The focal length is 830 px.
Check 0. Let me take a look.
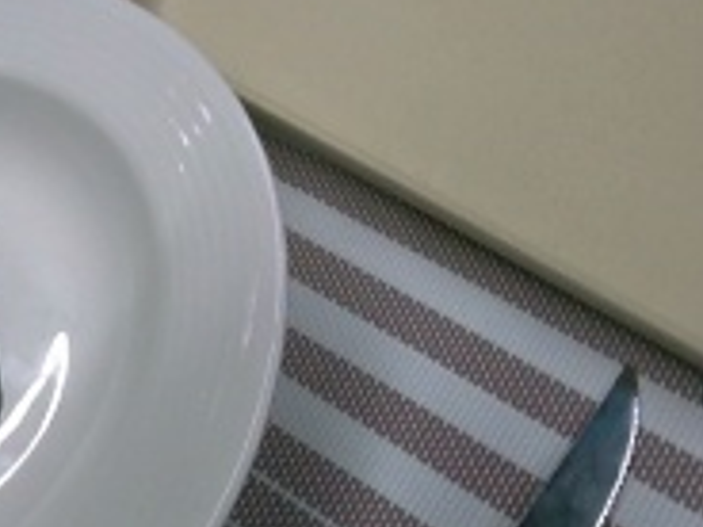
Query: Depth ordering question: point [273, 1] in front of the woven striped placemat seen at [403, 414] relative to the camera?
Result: no
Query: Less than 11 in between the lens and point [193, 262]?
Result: yes
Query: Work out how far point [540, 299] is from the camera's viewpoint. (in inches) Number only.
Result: 8.1
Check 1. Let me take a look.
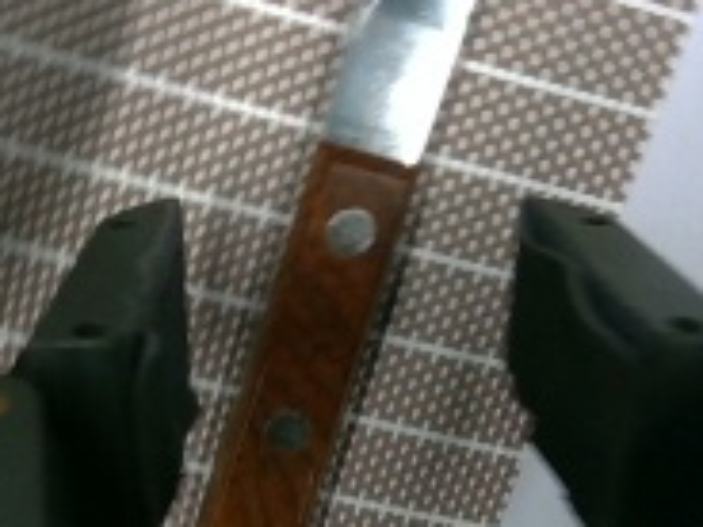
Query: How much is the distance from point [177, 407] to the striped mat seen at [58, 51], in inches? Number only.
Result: 1.9
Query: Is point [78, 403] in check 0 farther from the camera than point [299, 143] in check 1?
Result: yes
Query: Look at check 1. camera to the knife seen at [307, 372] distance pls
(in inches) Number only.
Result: 4.5
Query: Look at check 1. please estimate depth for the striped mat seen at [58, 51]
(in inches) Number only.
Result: 4.0
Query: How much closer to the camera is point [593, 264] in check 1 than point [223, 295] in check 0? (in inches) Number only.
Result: 3.6
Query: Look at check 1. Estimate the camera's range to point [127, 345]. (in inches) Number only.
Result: 2.9
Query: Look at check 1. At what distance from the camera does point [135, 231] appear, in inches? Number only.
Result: 3.6
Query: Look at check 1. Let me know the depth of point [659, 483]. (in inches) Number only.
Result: 3.0
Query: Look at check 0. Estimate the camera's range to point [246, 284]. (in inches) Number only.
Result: 7.0
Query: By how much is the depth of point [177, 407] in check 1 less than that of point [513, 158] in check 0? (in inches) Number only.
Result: 5.3
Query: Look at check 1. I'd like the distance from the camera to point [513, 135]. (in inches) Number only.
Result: 4.4
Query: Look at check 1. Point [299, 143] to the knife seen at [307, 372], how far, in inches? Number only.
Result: 1.2
